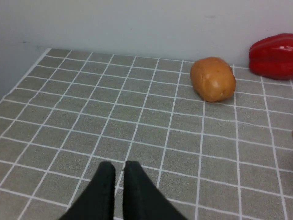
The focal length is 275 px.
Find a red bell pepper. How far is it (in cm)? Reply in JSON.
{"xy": [277, 56], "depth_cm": 44.3}
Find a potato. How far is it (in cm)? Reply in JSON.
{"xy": [212, 78], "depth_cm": 40.3}
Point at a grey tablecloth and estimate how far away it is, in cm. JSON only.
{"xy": [88, 122], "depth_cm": 40.9}
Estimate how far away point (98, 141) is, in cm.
37.9
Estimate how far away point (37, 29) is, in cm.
56.5
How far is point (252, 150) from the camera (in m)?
0.36
